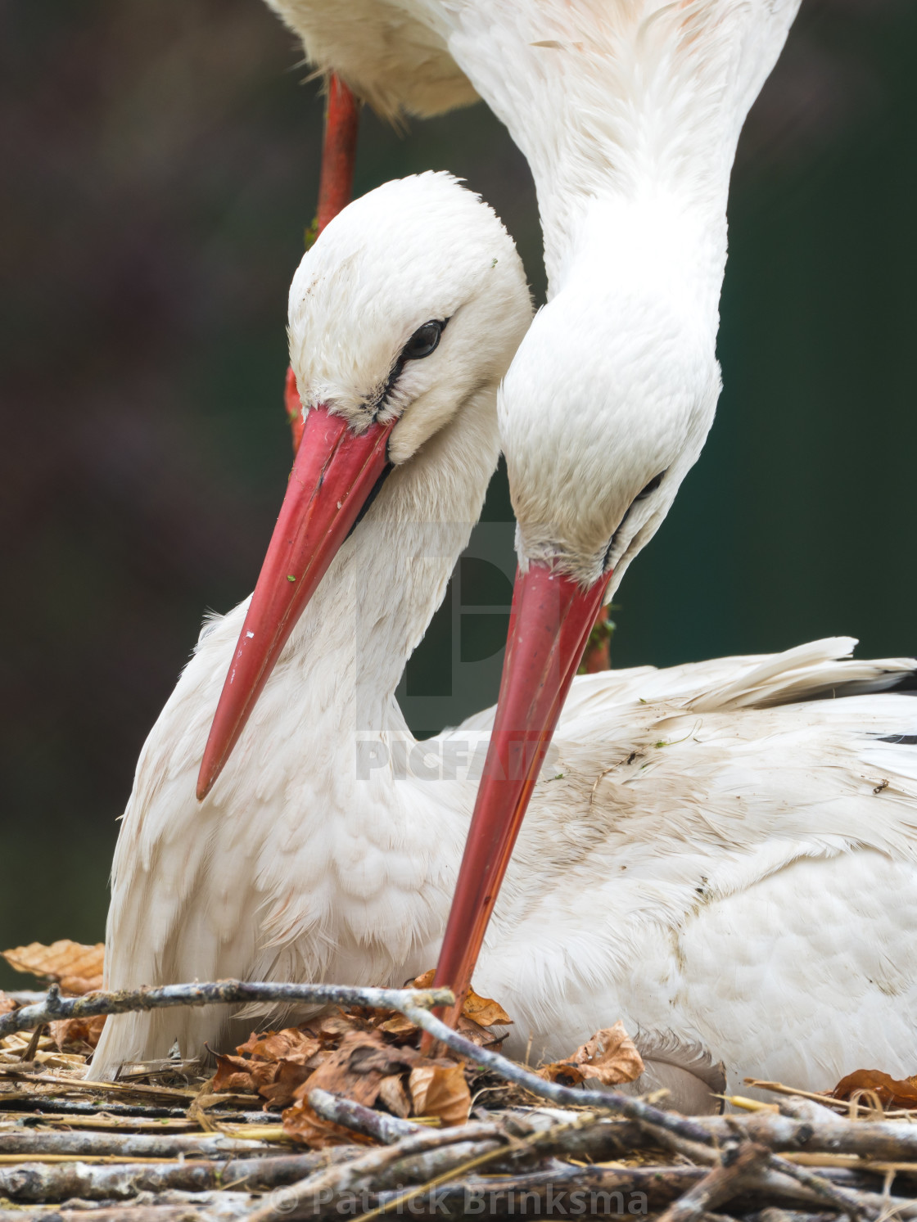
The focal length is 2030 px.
What is the distance between the camera and the bare stick at pixel (x=557, y=1089)?
(a) 0.42 metres
(b) 0.73 metres
(c) 1.28 metres
(d) 2.24 metres
b
